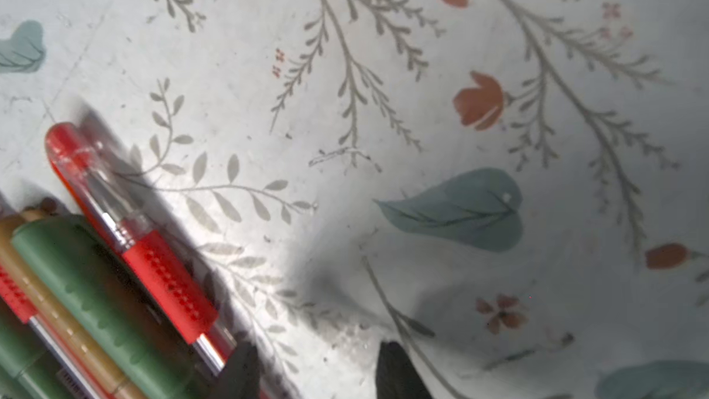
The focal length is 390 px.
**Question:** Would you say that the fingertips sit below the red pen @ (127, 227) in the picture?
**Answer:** Yes.

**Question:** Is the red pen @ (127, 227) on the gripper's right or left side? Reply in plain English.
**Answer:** In this image, the red pen @ (127, 227) sits on the gripper's left.

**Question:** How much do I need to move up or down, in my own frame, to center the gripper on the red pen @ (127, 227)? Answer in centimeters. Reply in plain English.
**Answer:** The up/down move of the end effector in its own frame that lines it up with the red pen @ (127, 227) is 2.1 centimeters up.

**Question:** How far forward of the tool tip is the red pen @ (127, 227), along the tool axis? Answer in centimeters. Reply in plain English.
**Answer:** The approach-axis offset between the TCP and the red pen @ (127, 227) is 2.3 centimeters.

